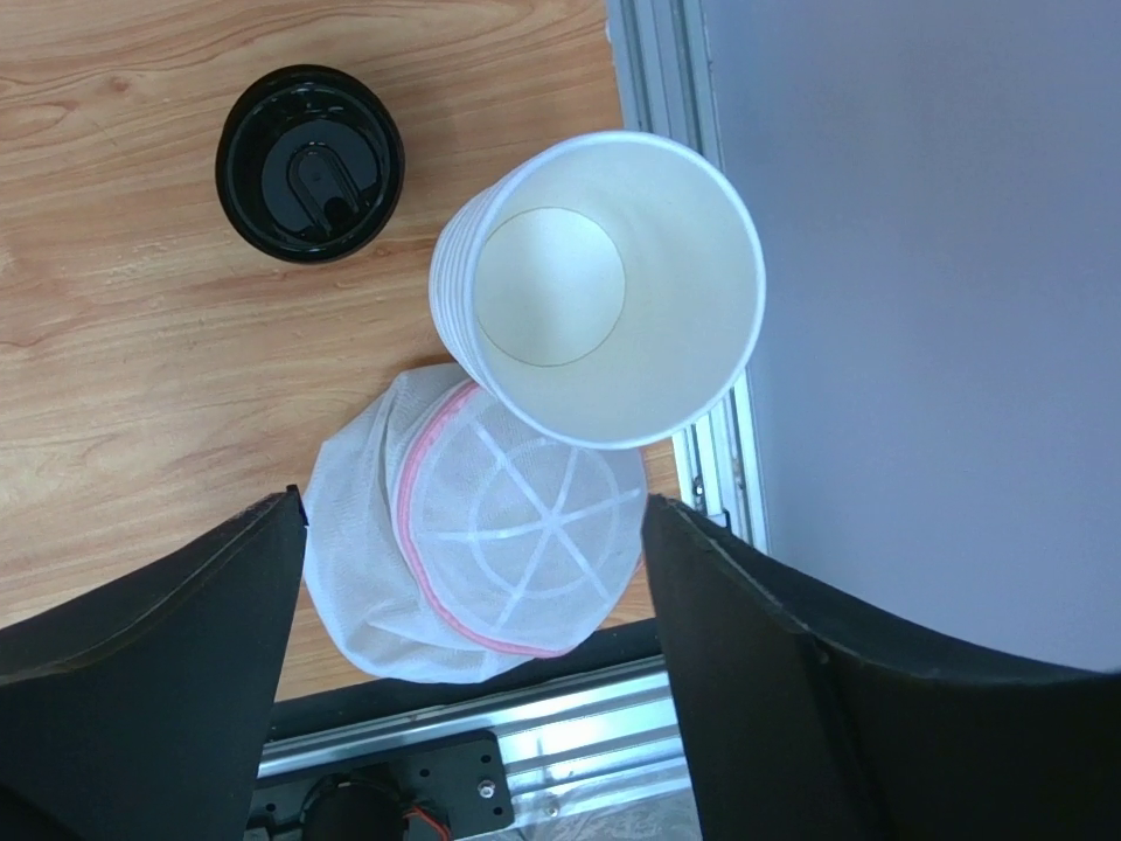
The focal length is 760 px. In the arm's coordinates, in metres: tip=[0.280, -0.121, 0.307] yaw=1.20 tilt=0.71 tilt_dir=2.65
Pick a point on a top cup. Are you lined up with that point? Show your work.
Top cup: at (598, 276)
Spot straight below the gripper: (428, 356)
Offset right in the image ≈ 0.064 m
Offset up in the image ≈ 0.045 m
Image right, in the arm's axes = (cos(yaw), sin(yaw)) = (cos(1.20), sin(1.20)) = (0.362, 0.932)
Image up, in the arm's axes = (-sin(yaw), cos(yaw)) = (-0.932, 0.362)
Move = offset right × image right + offset up × image up = 0.064 × (0.362, 0.932) + 0.045 × (-0.932, 0.362) = (-0.019, 0.076) m
Goal = tip + move = (0.280, -0.121) + (-0.019, 0.076) = (0.261, -0.045) m
Distance to move = √((-0.019)² + 0.076²) = 0.078 m
Lined up (within 0.02 m)? 0.078 ≥ 0.02, so no
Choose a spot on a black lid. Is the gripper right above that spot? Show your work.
Black lid: at (313, 147)
Spot straight below the gripper: (428, 356)
Offset right in the image ≈ -0.055 m
Offset up in the image ≈ 0.109 m
Image right, in the arm's axes = (cos(yaw), sin(yaw)) = (cos(1.20), sin(1.20)) = (0.362, 0.932)
Image up, in the arm's axes = (-sin(yaw), cos(yaw)) = (-0.932, 0.362)
Move = offset right × image right + offset up × image up = -0.055 × (0.362, 0.932) + 0.109 × (-0.932, 0.362) = (-0.121, -0.012) m
Goal = tip + move = (0.280, -0.121) + (-0.121, -0.012) = (0.159, -0.133) m
Distance to move = √((-0.121)² + (-0.012)²) = 0.122 m
Lined up (within 0.02 m)? 0.122 ≥ 0.02, so no
